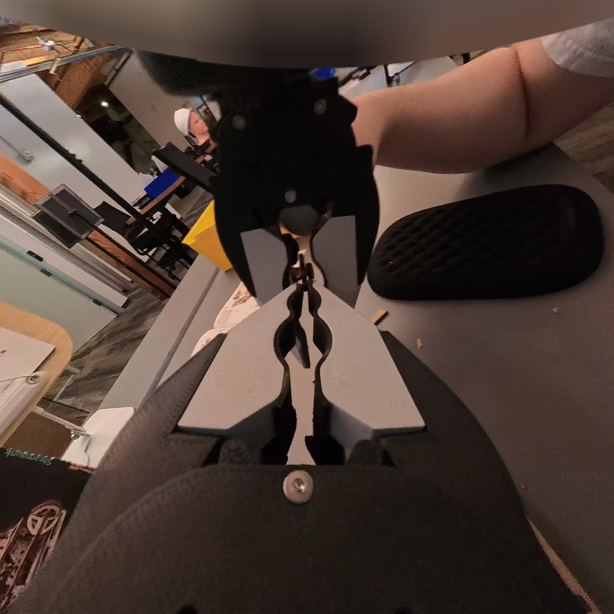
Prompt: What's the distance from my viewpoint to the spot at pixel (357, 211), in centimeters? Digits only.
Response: 14.2

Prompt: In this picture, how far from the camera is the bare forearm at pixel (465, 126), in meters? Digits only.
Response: 0.234

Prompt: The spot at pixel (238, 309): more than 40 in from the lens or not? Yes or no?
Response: no

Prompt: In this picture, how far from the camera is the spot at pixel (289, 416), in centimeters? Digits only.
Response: 25.2

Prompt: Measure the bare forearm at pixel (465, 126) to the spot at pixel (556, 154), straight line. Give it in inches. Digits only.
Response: 4.9

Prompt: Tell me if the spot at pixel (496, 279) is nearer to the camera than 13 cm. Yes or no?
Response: no

